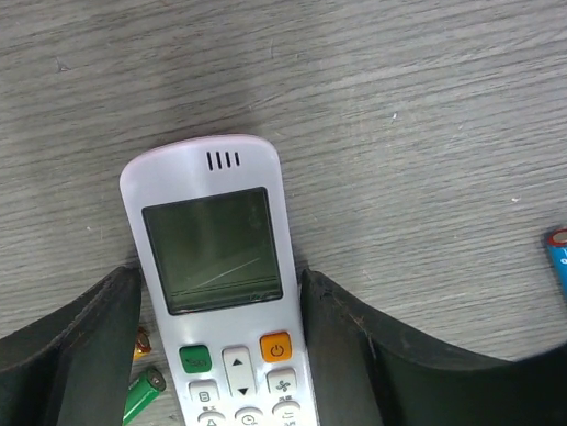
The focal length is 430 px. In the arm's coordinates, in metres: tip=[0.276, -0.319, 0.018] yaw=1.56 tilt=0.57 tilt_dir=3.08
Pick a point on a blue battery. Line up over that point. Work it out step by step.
Blue battery: pixel (564, 240)
Going straight down, the gripper lands at: (220, 280)
Gap right in the picture ≈ 0.116 m
Gap up in the picture ≈ 0.015 m
Picture right, in the arm's axes = (cos(yaw), sin(yaw)) = (cos(1.56), sin(1.56)) = (0.011, 1.000)
Picture up, in the arm's axes = (-sin(yaw), cos(yaw)) = (-1.000, 0.011)
Move = gap right × picture right + gap up × picture up = 0.116 × (0.011, 1.000) + 0.015 × (-1.000, 0.011) = (-0.014, 0.116) m
New position = tip + move = (0.276, -0.319) + (-0.014, 0.116) = (0.262, -0.203) m
Length of the move = √((-0.014)² + 0.116²) = 0.117 m
Lined up before moving (within 0.02 m)? 0.117 ≥ 0.02, so no
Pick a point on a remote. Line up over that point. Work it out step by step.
Remote: pixel (203, 198)
Going straight down, the gripper lands at: (220, 280)
Gap right in the picture ≈ -0.005 m
Gap up in the picture ≈ 0.033 m
Picture right, in the arm's axes = (cos(yaw), sin(yaw)) = (cos(1.56), sin(1.56)) = (0.011, 1.000)
Picture up, in the arm's axes = (-sin(yaw), cos(yaw)) = (-1.000, 0.011)
Move = gap right × picture right + gap up × picture up = -0.005 × (0.011, 1.000) + 0.033 × (-1.000, 0.011) = (-0.033, -0.005) m
New position = tip + move = (0.276, -0.319) + (-0.033, -0.005) = (0.243, -0.324) m
Length of the move = √((-0.033)² + (-0.005)²) = 0.033 m
Lined up before moving (within 0.02 m)? 0.033 ≥ 0.02, so no
